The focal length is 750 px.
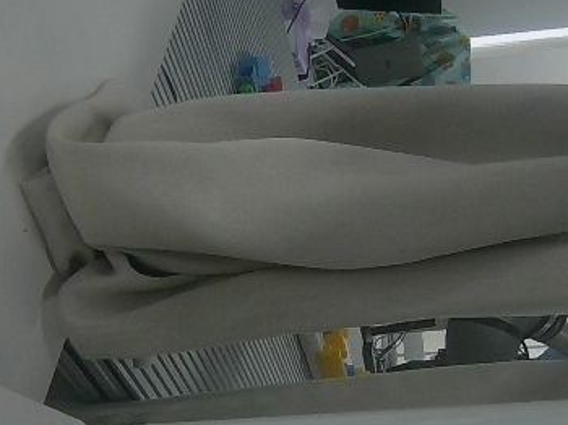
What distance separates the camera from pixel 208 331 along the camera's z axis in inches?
26.21

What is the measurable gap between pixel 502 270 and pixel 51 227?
400mm

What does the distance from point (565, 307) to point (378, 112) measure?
246 millimetres

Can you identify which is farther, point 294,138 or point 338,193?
point 294,138

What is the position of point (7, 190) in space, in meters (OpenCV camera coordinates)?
(-0.228, -0.017, 0.651)

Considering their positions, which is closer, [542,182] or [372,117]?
[542,182]

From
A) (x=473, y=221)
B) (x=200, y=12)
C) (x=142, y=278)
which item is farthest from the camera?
(x=200, y=12)

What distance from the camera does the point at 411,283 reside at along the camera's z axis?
647 mm

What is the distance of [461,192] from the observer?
628mm

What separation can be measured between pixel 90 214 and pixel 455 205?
0.31 meters

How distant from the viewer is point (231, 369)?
1179 mm

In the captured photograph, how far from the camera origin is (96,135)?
2.439 feet

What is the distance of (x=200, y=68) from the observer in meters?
1.19

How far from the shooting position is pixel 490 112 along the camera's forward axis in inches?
26.71

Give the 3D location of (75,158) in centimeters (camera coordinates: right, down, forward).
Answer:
(-17.0, -4.4, 64.0)

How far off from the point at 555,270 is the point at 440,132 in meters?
0.16

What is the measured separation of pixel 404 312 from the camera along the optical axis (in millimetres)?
643

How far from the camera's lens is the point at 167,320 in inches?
26.43

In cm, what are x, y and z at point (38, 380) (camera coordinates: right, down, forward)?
(-21.0, 14.5, 65.8)

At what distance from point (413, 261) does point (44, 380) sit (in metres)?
0.34

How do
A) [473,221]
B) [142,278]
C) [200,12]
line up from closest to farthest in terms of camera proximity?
[473,221] < [142,278] < [200,12]

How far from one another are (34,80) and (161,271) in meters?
0.20
